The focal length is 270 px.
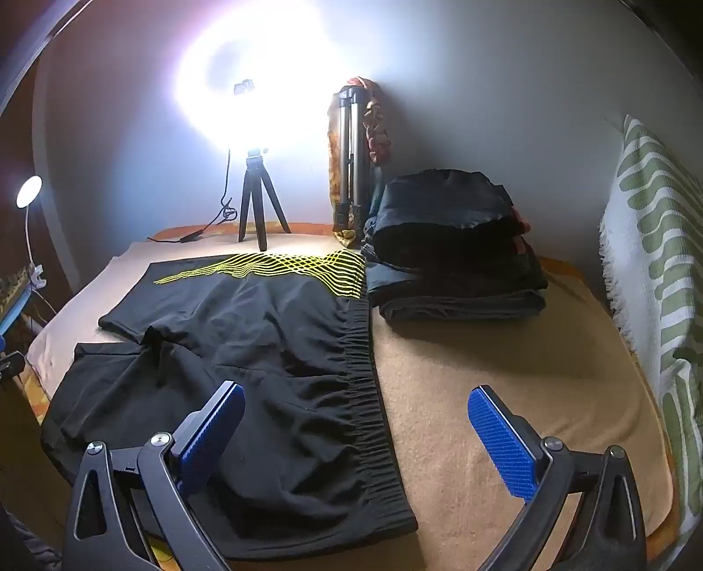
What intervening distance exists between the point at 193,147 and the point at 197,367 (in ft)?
2.004

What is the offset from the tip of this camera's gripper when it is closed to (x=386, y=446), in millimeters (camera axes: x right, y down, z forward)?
(24, 77, 66)

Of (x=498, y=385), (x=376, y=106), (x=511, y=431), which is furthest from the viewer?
(x=376, y=106)

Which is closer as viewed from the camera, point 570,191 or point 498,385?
point 498,385

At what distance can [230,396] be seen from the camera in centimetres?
9.3

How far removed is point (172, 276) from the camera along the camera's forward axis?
41.7 cm

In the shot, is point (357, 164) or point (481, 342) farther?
point (357, 164)

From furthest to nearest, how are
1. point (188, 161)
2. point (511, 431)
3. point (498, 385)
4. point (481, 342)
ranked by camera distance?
point (188, 161)
point (481, 342)
point (498, 385)
point (511, 431)

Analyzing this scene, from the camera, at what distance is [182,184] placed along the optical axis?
595mm

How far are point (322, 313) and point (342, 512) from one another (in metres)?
0.219

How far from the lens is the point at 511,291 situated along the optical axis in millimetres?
290

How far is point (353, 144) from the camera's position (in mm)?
420

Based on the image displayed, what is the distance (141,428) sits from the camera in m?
0.186

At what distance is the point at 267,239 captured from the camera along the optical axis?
0.523m

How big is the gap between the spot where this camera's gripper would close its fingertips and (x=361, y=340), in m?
0.155

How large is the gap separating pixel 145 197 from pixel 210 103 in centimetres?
42.7

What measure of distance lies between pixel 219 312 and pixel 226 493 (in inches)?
9.00

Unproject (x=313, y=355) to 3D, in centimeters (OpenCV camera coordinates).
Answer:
(-4.1, 5.1, 26.7)

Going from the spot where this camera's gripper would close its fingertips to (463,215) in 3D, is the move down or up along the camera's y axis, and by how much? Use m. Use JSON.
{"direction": "up", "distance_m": 0.131}

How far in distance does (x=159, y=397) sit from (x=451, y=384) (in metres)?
0.306

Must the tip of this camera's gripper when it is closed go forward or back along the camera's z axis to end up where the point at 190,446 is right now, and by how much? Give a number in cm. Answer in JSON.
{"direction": "back", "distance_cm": 6.6}

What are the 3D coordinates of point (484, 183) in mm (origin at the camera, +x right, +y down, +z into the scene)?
(197, -183, 347)

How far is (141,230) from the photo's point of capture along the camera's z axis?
0.734m

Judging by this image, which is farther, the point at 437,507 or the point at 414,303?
the point at 414,303

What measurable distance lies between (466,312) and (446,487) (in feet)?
0.678

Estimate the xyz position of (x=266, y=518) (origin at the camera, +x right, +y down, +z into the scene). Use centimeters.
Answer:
(-6.3, 15.4, 14.2)

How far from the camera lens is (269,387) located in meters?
0.236
